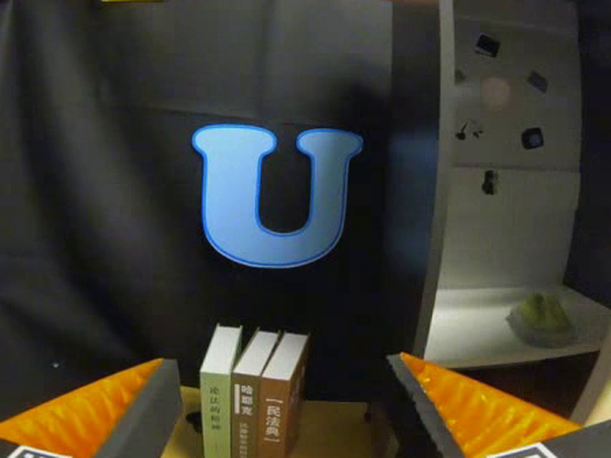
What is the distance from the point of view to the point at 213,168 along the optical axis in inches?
31.76

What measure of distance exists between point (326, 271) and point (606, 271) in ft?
1.72

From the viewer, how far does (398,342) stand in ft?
1.76

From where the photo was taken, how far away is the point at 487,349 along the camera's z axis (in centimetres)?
48.8

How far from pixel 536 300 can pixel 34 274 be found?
884 mm

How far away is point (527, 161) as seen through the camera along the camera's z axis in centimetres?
70.9

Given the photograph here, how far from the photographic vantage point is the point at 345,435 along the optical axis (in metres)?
0.75

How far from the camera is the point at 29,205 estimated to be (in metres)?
0.73

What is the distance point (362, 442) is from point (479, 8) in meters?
0.92

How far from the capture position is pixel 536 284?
0.74 meters

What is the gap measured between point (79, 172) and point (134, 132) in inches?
5.44

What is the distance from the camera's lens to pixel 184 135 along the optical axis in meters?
0.79

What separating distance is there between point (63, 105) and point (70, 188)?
0.601ft

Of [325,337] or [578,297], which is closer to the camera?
[578,297]

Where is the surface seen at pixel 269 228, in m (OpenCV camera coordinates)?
(-0.070, 0.000, 0.850)

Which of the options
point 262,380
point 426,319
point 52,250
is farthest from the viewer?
point 52,250

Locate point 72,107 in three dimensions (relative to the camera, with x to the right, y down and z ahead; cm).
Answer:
(-44.5, -24.9, 71.5)

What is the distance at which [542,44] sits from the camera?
659 mm

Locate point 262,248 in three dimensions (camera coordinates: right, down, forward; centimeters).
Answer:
(-8.2, 4.5, 84.2)

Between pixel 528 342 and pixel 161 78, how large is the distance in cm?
79.6

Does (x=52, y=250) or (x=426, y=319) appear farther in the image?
(x=52, y=250)

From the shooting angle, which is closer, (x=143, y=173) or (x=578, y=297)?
(x=578, y=297)

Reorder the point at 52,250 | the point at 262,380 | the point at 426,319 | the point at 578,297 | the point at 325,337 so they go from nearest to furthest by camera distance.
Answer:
the point at 426,319, the point at 262,380, the point at 578,297, the point at 52,250, the point at 325,337
